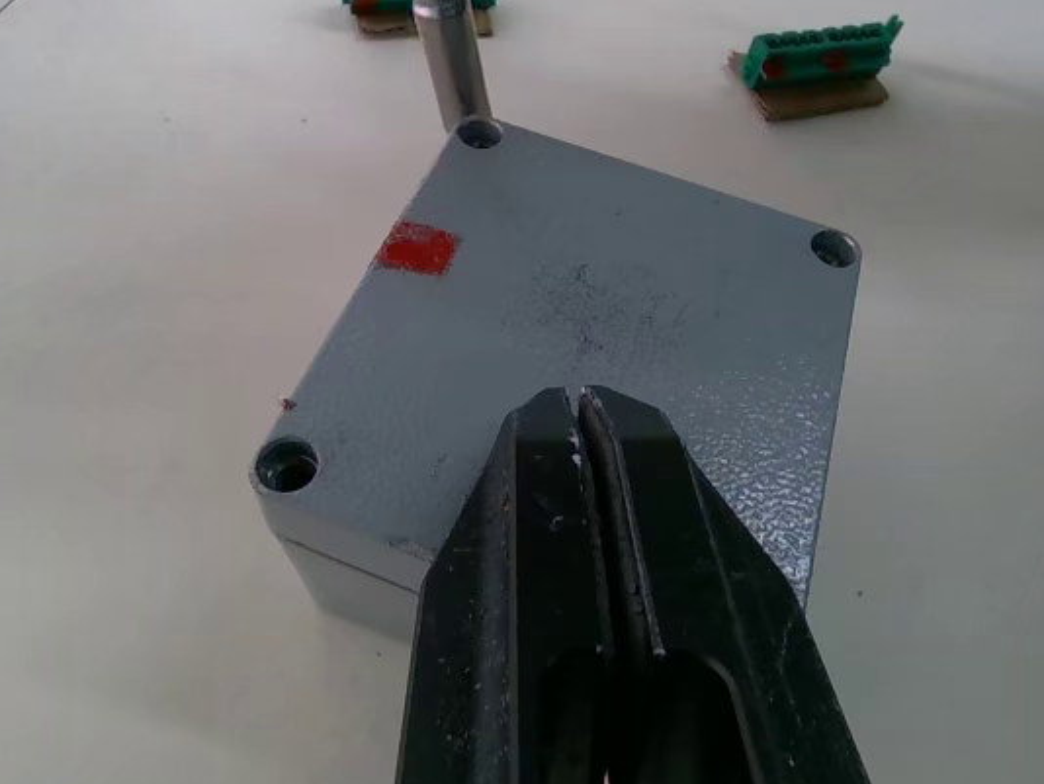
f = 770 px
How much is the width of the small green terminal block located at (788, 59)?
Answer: about 15 mm
